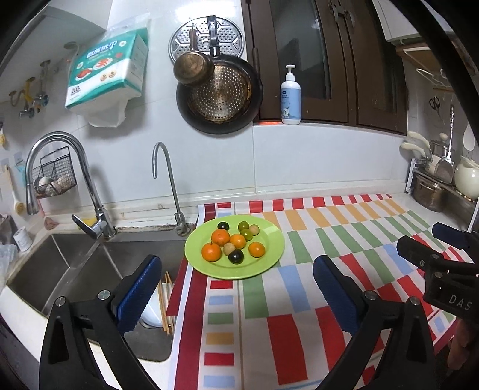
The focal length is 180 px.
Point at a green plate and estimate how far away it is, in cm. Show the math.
Pixel: (270, 236)
Opposite edges: (184, 249), (284, 245)
Size in the image = √((284 − 184)² + (249 − 245)²) = 100 px
Real size ≈ 21.5 cm
Depth = focal length × real size / size in the image = 180 × 21.5 / 100 = 38.7 cm
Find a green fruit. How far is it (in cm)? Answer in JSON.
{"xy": [247, 233], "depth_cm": 41.1}
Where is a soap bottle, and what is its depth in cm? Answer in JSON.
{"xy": [290, 88], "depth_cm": 43.4}
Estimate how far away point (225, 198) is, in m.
0.553
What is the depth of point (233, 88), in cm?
38.8
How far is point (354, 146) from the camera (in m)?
0.511
